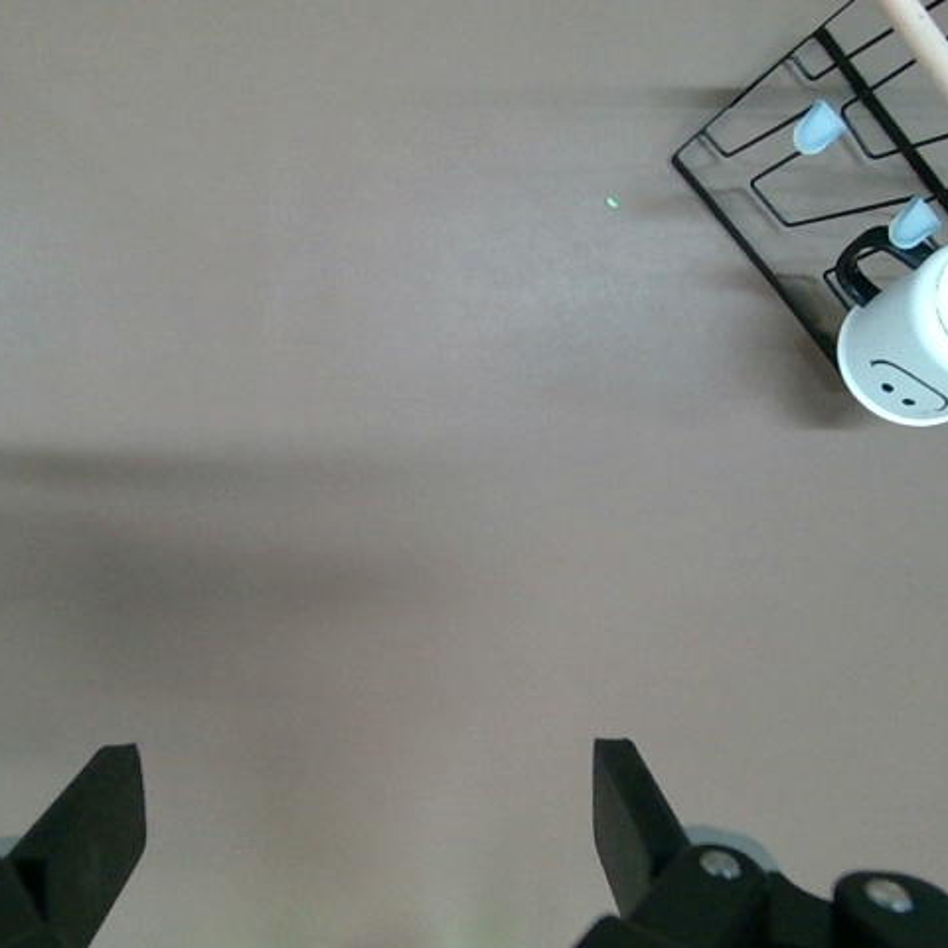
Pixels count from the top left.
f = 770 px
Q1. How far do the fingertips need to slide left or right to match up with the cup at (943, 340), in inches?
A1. right 11.6

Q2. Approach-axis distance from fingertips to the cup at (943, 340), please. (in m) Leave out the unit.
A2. 0.255

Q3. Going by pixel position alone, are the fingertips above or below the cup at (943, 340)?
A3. below

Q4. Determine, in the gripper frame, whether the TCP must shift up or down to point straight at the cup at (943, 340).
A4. up

